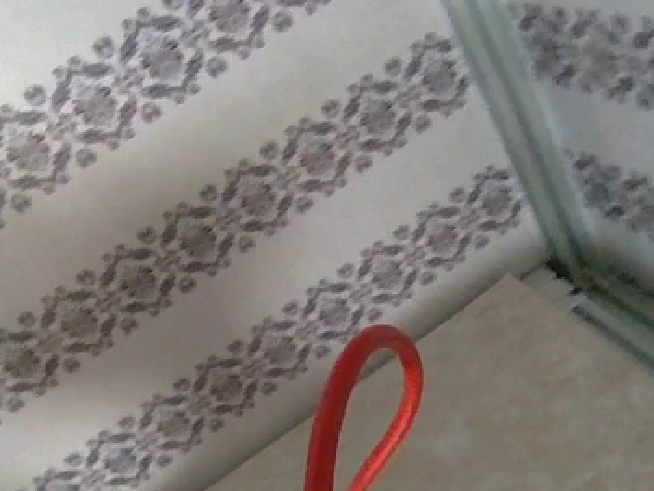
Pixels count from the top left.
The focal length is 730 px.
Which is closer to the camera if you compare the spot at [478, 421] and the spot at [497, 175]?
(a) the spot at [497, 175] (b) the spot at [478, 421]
b
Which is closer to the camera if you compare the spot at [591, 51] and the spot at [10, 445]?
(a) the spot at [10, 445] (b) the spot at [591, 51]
b
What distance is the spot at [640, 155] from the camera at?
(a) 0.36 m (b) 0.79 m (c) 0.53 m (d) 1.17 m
c
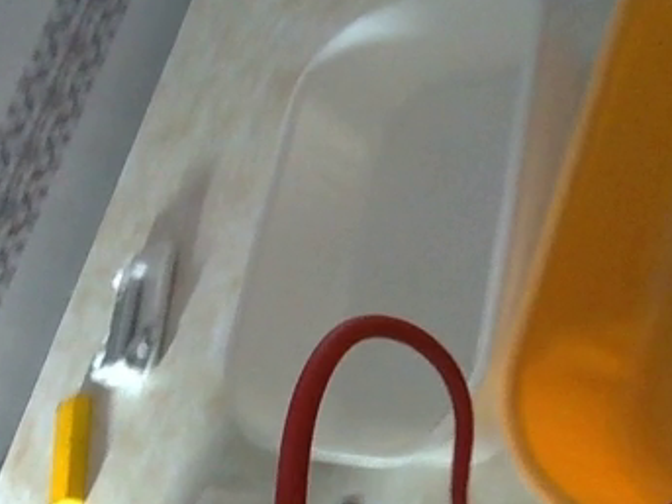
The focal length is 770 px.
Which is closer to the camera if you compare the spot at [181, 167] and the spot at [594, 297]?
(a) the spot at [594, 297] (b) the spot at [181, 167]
a
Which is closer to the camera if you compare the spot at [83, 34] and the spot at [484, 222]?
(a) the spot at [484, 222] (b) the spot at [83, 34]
a
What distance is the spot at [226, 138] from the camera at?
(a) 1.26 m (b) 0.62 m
b
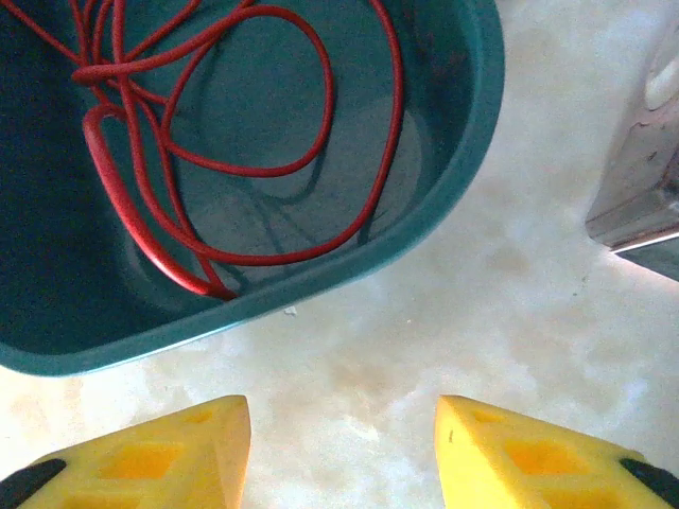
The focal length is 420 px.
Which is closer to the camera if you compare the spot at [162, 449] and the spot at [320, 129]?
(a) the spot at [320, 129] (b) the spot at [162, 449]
b
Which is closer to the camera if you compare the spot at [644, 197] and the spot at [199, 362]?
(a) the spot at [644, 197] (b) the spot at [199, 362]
a
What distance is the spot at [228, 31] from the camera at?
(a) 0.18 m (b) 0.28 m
a
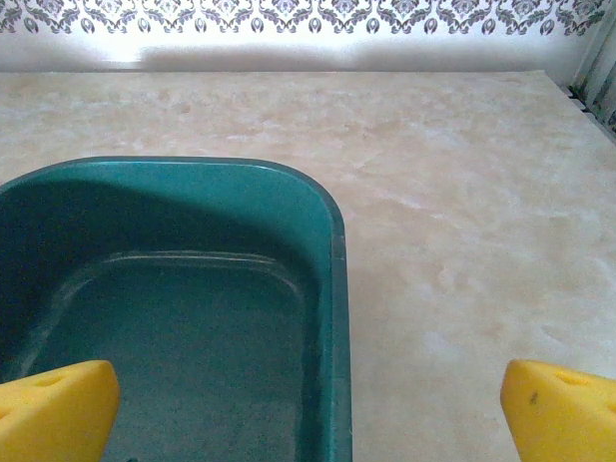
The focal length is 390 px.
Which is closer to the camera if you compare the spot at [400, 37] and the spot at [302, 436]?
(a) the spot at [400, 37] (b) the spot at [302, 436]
b
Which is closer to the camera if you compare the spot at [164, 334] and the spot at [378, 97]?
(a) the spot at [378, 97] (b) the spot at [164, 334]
b
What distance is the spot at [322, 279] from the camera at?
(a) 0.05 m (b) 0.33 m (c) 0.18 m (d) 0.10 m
c
